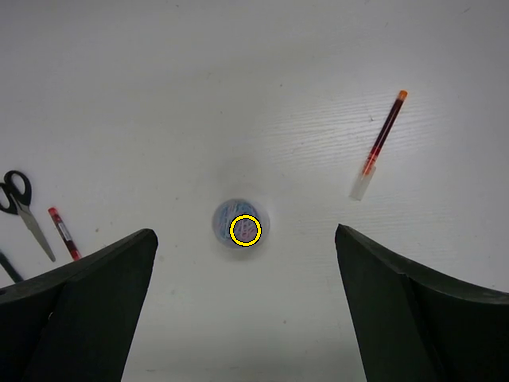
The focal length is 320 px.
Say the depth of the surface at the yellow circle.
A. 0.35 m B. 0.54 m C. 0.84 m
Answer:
A
